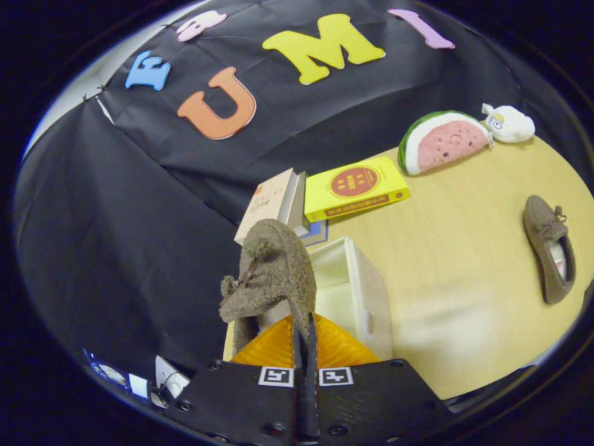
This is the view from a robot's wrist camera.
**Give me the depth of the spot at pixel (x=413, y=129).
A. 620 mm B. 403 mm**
B.

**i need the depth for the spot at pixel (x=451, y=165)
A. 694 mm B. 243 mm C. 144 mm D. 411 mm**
D.

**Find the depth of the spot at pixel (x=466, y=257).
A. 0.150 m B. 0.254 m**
B.

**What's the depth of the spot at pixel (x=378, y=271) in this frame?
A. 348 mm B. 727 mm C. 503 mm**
A.

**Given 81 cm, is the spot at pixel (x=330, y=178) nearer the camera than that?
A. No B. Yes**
B.

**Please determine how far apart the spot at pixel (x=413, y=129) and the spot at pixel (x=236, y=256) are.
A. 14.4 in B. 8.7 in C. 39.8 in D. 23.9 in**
C.

